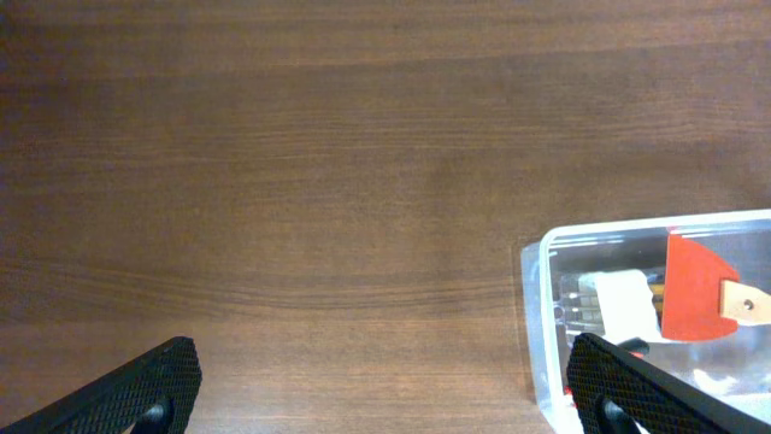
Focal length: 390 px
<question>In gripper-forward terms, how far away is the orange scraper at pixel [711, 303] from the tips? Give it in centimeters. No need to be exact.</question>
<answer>21 centimeters.</answer>
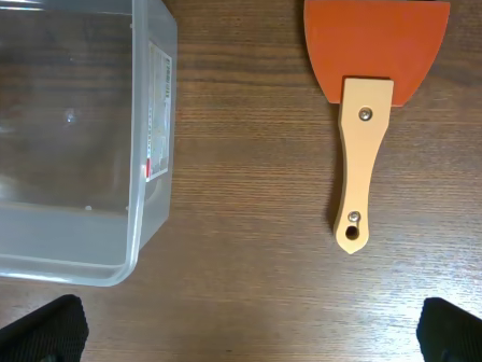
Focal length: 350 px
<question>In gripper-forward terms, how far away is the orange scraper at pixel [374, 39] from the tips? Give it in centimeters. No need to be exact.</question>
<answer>19 centimeters.</answer>
